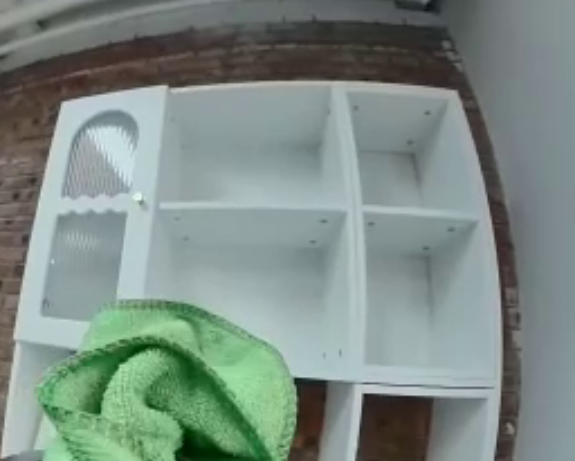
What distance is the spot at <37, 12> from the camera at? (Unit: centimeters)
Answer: It's roughly 101.3 cm from the lens.
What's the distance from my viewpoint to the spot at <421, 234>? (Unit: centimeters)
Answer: Roughly 83.8 cm from the viewpoint.
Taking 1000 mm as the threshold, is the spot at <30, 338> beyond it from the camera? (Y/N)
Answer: N
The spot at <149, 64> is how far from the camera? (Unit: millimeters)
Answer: About 1254 mm from the camera.
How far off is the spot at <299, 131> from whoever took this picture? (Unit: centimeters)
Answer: About 99.1 cm.
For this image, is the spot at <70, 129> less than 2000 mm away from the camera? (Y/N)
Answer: Y
